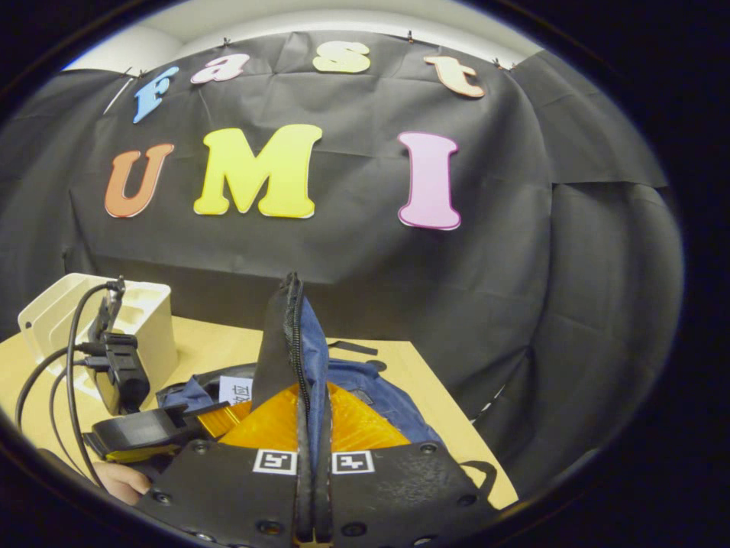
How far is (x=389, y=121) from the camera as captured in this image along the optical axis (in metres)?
0.574

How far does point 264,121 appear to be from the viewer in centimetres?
55.2

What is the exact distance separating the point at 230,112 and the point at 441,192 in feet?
2.177

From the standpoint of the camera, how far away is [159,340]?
0.312 m

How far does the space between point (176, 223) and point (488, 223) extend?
0.866 metres

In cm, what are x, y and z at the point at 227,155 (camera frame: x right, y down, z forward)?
(-36.0, -39.7, 55.8)

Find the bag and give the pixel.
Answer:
(378, 396)

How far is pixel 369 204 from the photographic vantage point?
23.25 inches

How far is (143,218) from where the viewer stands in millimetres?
538

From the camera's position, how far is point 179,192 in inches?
21.87

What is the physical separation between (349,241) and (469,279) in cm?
33.7

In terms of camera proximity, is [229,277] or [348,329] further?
[348,329]

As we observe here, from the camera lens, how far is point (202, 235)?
58.1cm

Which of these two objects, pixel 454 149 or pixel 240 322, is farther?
pixel 240 322

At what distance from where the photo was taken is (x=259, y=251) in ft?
1.957

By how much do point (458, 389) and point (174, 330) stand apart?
897 mm

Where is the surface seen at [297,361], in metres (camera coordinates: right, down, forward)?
(-0.037, 0.056, 0.129)
